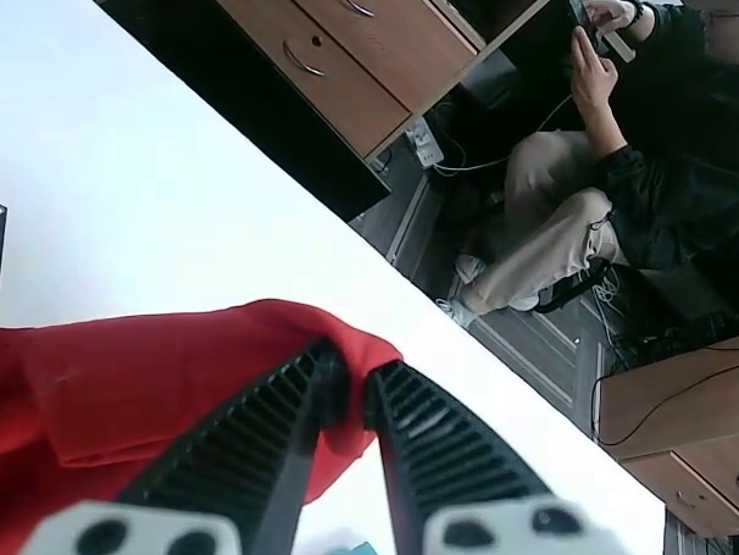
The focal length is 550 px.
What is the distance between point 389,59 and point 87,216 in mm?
895

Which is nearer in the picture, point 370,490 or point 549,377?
point 370,490

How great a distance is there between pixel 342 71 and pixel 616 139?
641mm

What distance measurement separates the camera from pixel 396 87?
1136mm

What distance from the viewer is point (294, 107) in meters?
1.022

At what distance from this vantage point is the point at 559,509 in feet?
0.255

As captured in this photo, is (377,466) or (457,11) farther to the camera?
(457,11)

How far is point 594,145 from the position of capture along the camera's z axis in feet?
4.209

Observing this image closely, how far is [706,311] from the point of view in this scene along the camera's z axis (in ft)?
6.720

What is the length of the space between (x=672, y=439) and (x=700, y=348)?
0.341 m

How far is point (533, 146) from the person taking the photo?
140.4 cm

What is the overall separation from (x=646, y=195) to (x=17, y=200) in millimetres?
1235

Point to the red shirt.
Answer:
[140,387]

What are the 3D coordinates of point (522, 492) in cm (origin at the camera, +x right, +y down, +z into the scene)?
(2.4, 3.3, 8.5)

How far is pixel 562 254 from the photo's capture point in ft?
4.117

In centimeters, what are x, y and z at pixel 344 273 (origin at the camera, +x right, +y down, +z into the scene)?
(-1.9, -0.3, 42.4)

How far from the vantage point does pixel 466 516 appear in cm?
7.8

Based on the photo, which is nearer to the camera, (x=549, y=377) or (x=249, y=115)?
(x=249, y=115)
